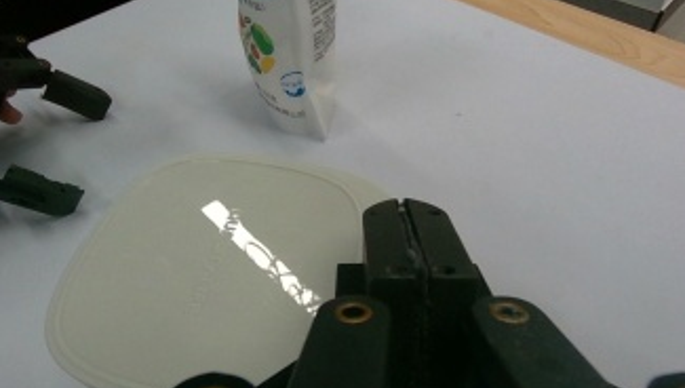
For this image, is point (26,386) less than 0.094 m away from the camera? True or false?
False
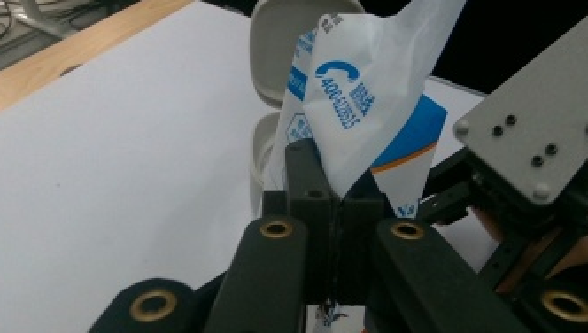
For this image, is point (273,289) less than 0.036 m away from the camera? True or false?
False
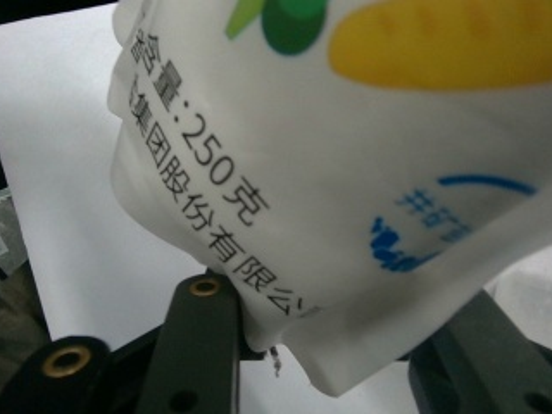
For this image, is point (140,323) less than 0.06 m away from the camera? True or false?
False
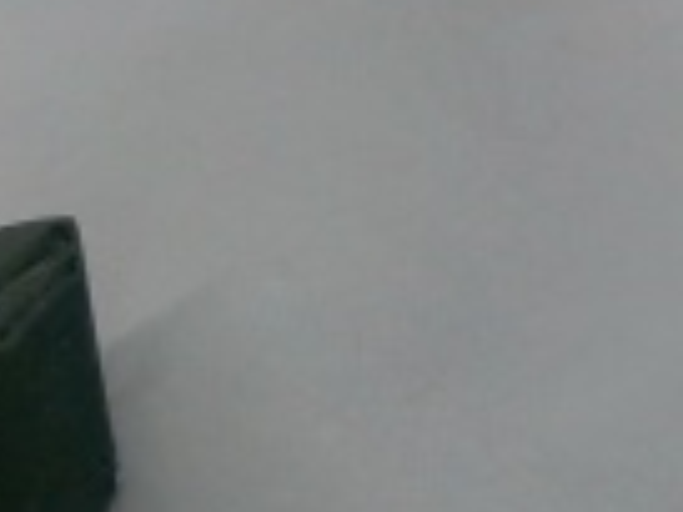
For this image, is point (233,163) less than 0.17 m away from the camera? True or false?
True
